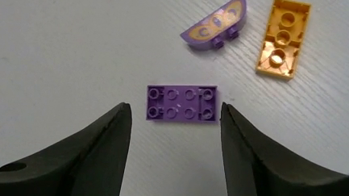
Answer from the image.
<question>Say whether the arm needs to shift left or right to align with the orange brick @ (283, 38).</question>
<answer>Right.</answer>
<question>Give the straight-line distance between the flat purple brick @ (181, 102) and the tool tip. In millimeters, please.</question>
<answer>130 millimeters.</answer>
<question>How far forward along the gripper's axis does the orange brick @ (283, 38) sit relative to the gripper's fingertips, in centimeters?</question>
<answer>11.7 centimeters.</answer>
